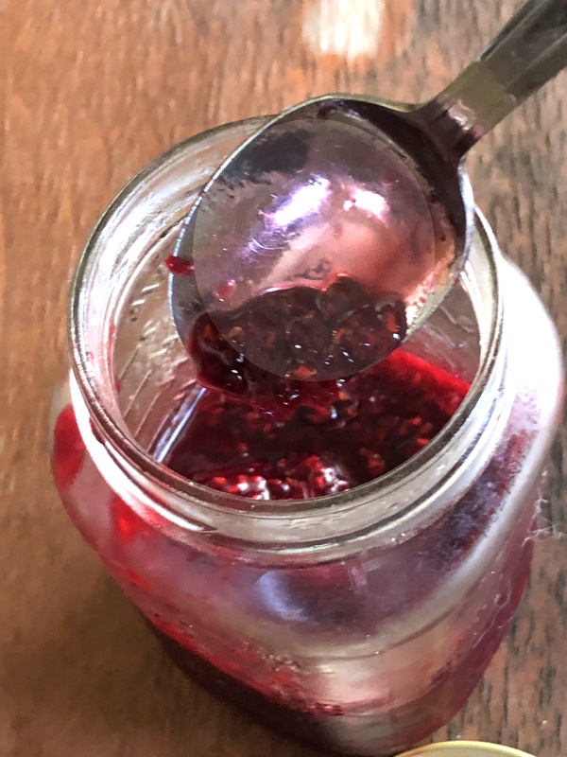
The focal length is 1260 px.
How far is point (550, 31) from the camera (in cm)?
19.8
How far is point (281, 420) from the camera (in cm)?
24.9
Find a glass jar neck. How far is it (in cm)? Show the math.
Pixel: (235, 512)
Edge pixels: (77, 277), (455, 497)
Apparent size = sqrt((455 - 77)^2 + (497 - 277)^2) = 437 px
Real size: about 7.6 cm
Distance from the camera = focal length * real size / apparent size = 1260 * 7.6 / 437 = 21.9 cm
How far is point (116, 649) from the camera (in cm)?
27.6
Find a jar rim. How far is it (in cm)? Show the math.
Pixel: (223, 502)
Edge pixels: (72, 347), (435, 457)
Apparent size = sqrt((435 - 72)^2 + (457 - 347)^2) = 379 px
Real size: about 6.3 cm
Distance from the camera = focal length * real size / apparent size = 1260 * 6.3 / 379 = 20.9 cm
